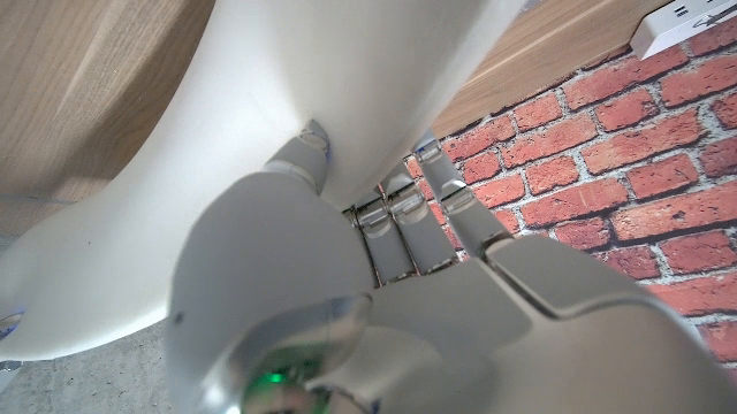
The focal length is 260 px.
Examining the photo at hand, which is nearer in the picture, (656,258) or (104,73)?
(104,73)

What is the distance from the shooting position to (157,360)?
2.606ft

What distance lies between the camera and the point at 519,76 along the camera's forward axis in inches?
20.95

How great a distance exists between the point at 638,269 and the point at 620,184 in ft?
0.51

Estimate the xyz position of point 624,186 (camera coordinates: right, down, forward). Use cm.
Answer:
(52.4, -4.9, 51.0)

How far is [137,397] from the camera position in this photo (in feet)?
2.41

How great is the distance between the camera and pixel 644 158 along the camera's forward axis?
499 millimetres

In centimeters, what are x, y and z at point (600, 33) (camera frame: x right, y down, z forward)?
(44.0, -30.5, 47.2)

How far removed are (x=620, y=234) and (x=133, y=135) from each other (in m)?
0.90

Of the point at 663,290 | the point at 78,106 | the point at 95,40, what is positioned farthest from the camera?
the point at 663,290

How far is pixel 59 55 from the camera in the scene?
29.0 cm

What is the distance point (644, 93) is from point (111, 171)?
1050 mm

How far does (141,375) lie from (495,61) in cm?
117.1

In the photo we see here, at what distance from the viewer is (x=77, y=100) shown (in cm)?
34.4

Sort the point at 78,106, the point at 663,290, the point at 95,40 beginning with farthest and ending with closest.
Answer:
the point at 663,290, the point at 78,106, the point at 95,40

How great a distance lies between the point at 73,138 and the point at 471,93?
2.333 ft

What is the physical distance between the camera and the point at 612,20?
0.45 m

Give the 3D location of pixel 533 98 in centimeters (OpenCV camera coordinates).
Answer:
(40.3, -25.0, 60.2)

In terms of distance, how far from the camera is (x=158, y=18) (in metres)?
0.28

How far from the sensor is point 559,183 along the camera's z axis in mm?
564

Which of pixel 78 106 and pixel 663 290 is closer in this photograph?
pixel 78 106

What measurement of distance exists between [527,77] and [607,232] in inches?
13.17
